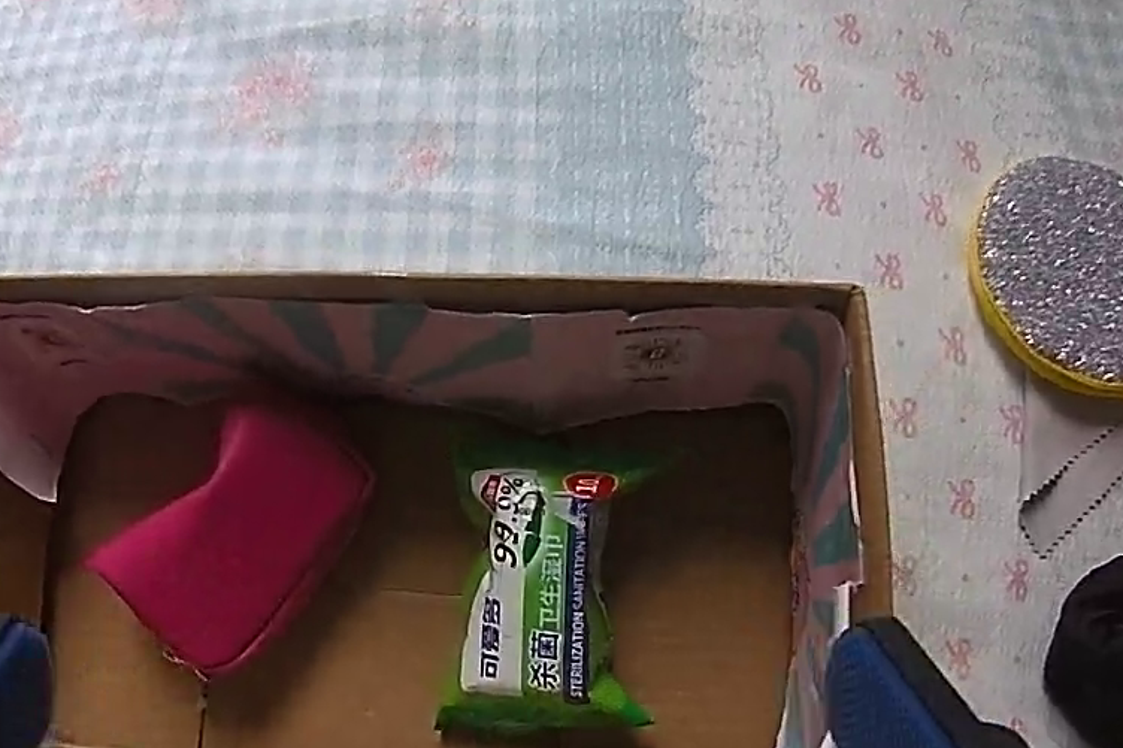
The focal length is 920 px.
Which side of the glittery round sponge is the green wipes pack not on, left or right?
=> Right.
To push the magenta pouch away from the green wipes pack, should I put my hand on the right or left side of the magenta pouch, as seen from the camera?
=> Right.
Suppose the glittery round sponge stays put and the magenta pouch gets nudged toward it. Seen from the camera, does the magenta pouch slide left or right?
=> Right.
Suppose the right side of the image were blacked out. Would the part of the open box @ column 866, row 541 be hidden?
=> Yes.
Mirror this picture across its horizontal midline: is the small grey cloth @ column 1090, row 474 now right or left of centre?
=> Right.
